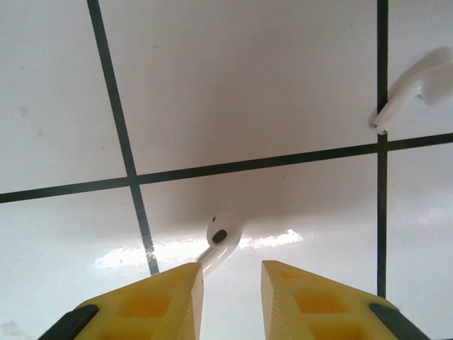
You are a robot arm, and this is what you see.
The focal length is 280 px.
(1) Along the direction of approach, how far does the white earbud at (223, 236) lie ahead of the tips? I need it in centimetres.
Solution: 2.6 cm.
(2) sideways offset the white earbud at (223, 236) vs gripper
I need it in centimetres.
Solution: Left 0.3 cm.
